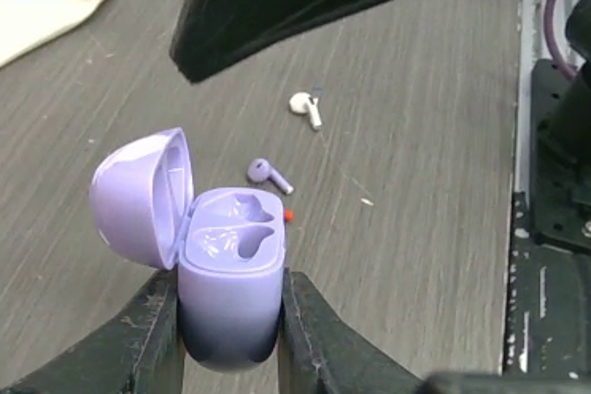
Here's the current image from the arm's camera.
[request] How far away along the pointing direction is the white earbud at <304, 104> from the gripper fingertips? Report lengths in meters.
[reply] 0.273 m in the pointing direction.
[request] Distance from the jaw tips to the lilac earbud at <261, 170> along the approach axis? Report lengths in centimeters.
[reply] Around 20.2 cm forward.
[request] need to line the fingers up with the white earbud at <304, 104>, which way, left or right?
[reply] Right.
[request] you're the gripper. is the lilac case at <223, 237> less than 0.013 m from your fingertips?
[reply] No
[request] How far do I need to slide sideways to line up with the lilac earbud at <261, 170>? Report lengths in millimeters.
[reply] Maybe 19 mm to the right.
